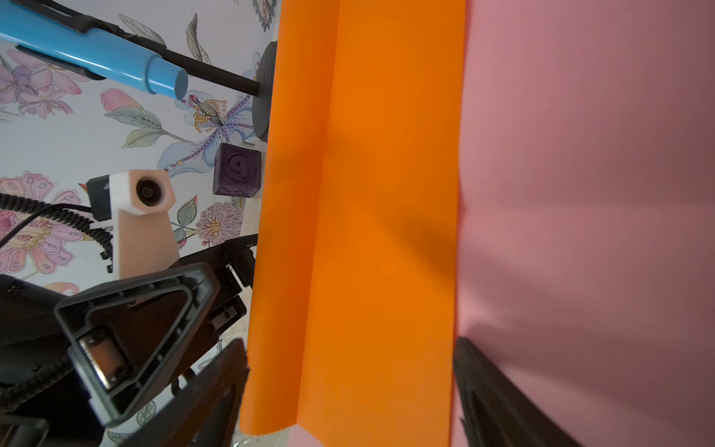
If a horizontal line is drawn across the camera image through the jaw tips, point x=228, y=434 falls below it.
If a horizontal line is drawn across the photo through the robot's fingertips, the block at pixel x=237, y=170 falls above it.
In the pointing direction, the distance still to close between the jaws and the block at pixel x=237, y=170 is 26.7 cm.
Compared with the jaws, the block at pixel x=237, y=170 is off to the left.
